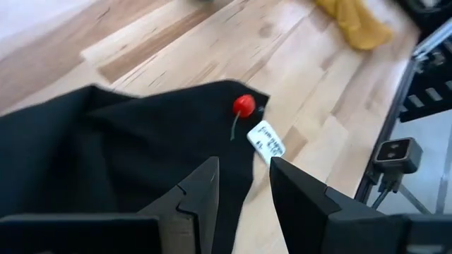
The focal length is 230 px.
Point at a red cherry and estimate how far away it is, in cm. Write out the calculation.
Pixel: (244, 106)
Endpoints: (233, 106), (255, 106)
Apparent size = 255 - 233 = 22 px
True size ≈ 2.6 cm
Distance = focal length × true size / apparent size = 230 × 2.6 / 22 = 27.2 cm
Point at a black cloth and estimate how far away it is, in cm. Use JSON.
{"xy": [101, 147], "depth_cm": 18.7}
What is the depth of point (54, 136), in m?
0.173
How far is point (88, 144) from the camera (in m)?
0.184
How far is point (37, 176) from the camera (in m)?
0.160
